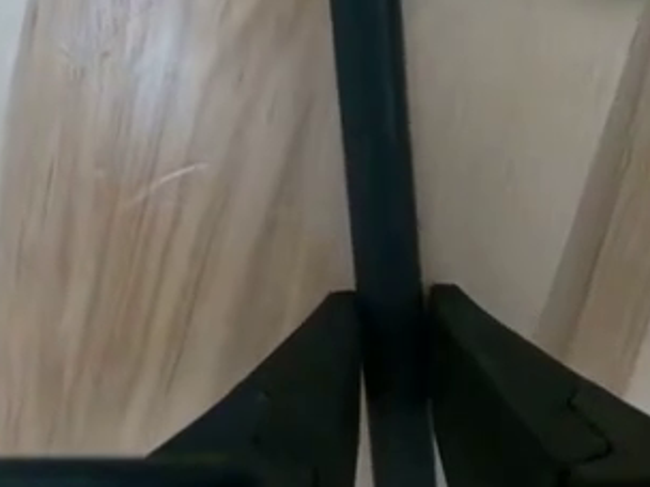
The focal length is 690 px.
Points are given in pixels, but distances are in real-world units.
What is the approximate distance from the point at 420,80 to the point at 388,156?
1.1 cm

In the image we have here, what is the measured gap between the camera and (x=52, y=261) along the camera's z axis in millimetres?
102

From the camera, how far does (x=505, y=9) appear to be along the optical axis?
82mm

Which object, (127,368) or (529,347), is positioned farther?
(127,368)

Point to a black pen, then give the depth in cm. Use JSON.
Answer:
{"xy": [375, 156], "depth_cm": 8.6}

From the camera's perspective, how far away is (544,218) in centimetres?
8.8

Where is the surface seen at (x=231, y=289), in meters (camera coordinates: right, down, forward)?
(-0.013, 0.006, 0.098)

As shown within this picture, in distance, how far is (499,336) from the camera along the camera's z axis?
8.8 cm

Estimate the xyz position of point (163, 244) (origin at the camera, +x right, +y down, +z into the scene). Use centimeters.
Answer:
(-2.3, 0.0, 9.9)

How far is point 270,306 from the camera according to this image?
0.098 metres

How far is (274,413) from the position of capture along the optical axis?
0.068m

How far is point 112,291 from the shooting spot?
0.334 feet

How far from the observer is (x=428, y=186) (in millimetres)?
89

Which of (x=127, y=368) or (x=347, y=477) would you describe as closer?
(x=347, y=477)

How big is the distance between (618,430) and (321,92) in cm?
5.2

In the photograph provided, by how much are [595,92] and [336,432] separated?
0.167ft

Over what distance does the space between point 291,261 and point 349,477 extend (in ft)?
0.098
